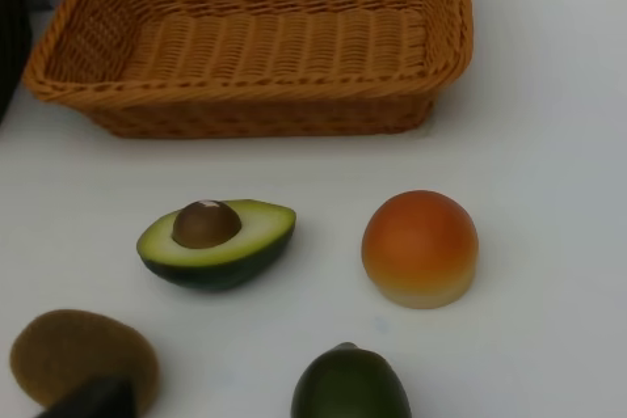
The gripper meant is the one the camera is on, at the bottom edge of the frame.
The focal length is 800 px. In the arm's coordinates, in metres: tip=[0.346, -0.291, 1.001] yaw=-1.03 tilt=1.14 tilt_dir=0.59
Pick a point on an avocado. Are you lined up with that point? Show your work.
Avocado: pixel (350, 408)
Spot straight below the gripper: below the image
Offset right in the image ~ -0.027 m
Offset up in the image ~ 0.114 m
Image right, in the arm's axes = (cos(yaw), sin(yaw)) = (cos(-1.03), sin(-1.03)) = (0.515, -0.857)
Image up, in the arm's axes = (-sin(yaw), cos(yaw)) = (0.857, 0.515)
Move = offset right * image right + offset up * image up = -0.027 * (0.515, -0.857) + 0.114 * (0.857, 0.515) = (0.084, 0.082) m
New position = tip + move = (0.346, -0.291) + (0.084, 0.082) = (0.430, -0.209) m
Length of the move = sqrt(0.084**2 + 0.082**2) = 0.117 m
Lined up (within 0.02 m)? 0.117 >= 0.02, so no
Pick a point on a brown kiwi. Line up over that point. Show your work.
Brown kiwi: pixel (67, 347)
Spot straight below the gripper: below the image
Offset right in the image ~ -0.169 m
Offset up in the image ~ 0.161 m
Image right, in the arm's axes = (cos(yaw), sin(yaw)) = (cos(-1.03), sin(-1.03)) = (0.515, -0.857)
Image up, in the arm's axes = (-sin(yaw), cos(yaw)) = (0.857, 0.515)
Move = offset right * image right + offset up * image up = -0.169 * (0.515, -0.857) + 0.161 * (0.857, 0.515) = (0.051, 0.228) m
New position = tip + move = (0.346, -0.291) + (0.051, 0.228) = (0.397, -0.063) m
Length of the move = sqrt(0.051**2 + 0.228**2) = 0.234 m
Lined up before moving (within 0.02 m)? 0.234 >= 0.02, so no
